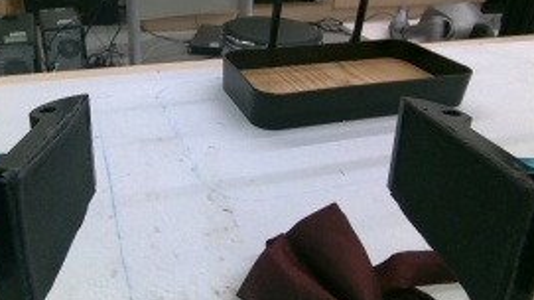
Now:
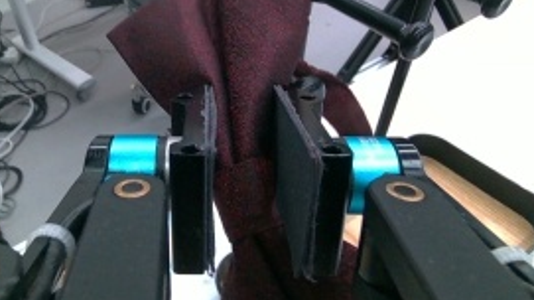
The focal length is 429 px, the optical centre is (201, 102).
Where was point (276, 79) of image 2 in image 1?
moved
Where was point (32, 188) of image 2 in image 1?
hidden
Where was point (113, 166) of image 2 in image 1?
on the gripper
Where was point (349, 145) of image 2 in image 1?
on the gripper
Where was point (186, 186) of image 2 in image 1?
on the gripper
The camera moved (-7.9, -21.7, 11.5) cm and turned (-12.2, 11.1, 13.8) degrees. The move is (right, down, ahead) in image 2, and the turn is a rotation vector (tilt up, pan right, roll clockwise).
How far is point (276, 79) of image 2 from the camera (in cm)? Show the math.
Same point in image 1: it moved, so can't triangulate
Estimated depth ≈ 11.1 cm
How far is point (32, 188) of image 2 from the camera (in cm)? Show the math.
Same point in image 1: hidden, so can't triangulate
Estimated depth ≈ 121.9 cm
